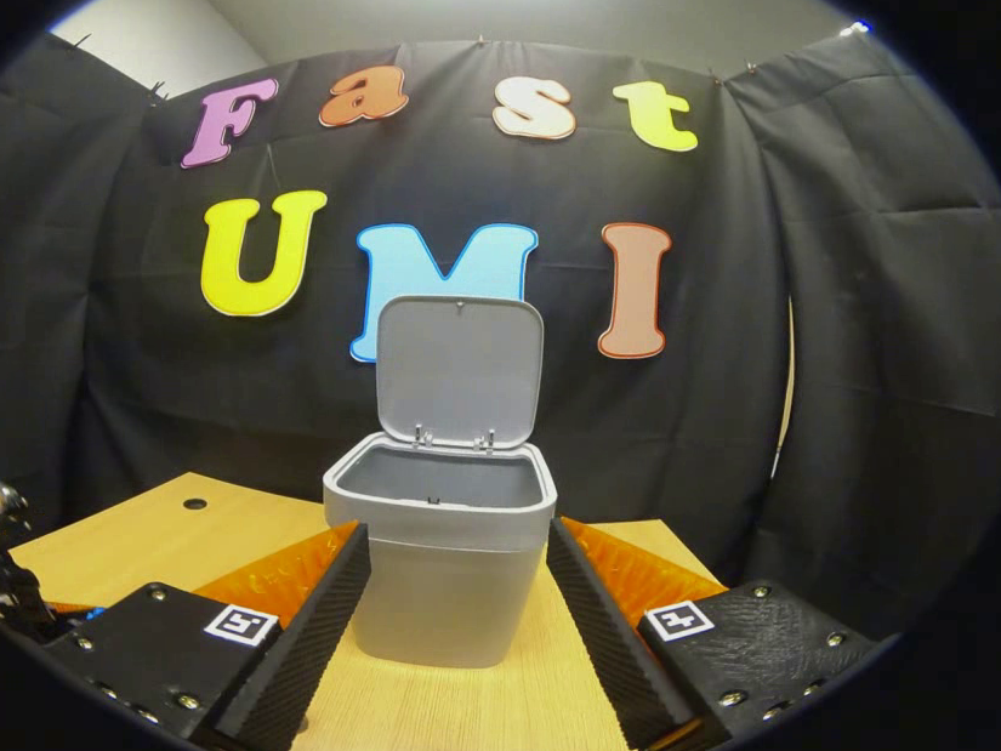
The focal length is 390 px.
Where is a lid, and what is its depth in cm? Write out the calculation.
Pixel: (460, 342)
Edge pixels: (376, 367), (540, 375)
Apparent size = √((540 - 376)² + (375 - 367)²) = 164 px
Real size ≈ 19.1 cm
Depth = focal length × real size / apparent size = 390 × 19.1 / 164 = 45.4 cm
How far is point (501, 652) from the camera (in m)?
0.31
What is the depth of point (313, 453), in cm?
75.0
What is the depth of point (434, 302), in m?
0.43
